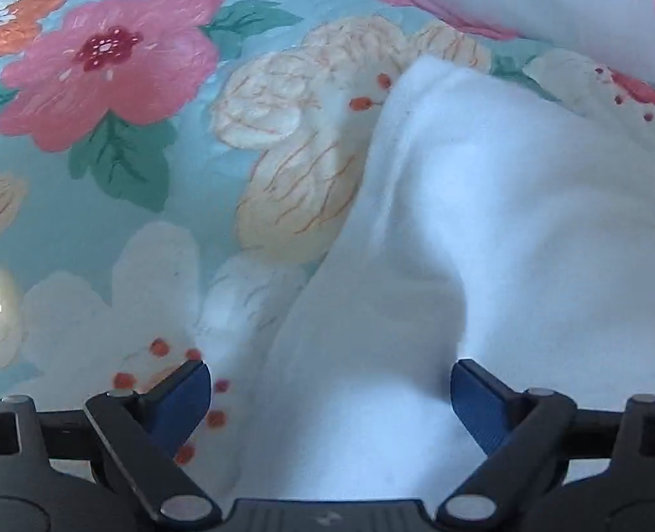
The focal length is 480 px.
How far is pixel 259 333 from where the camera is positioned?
6.93 inches

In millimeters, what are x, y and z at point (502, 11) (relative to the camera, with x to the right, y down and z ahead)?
(108, -156, 254)

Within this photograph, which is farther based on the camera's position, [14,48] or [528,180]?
[14,48]

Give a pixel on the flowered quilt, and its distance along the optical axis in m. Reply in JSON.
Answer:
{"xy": [112, 68], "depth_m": 0.250}

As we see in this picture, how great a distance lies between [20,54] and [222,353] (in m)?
0.27

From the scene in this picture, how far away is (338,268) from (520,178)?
8.3cm

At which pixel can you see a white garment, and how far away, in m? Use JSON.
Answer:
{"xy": [547, 269], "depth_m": 0.178}

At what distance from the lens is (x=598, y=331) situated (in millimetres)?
163

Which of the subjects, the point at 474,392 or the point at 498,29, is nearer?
the point at 474,392

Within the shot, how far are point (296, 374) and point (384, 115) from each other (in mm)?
111

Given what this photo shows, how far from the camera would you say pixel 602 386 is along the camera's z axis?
148 millimetres

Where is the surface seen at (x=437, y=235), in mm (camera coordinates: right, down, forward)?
(40, -11, 173)

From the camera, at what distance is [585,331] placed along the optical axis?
0.16 metres

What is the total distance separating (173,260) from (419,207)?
10.0 cm

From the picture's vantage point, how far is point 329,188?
206 mm

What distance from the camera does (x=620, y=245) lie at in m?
0.18

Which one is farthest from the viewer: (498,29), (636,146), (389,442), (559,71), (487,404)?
(498,29)

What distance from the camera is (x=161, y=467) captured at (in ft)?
0.23

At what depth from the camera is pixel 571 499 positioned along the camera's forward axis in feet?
0.19
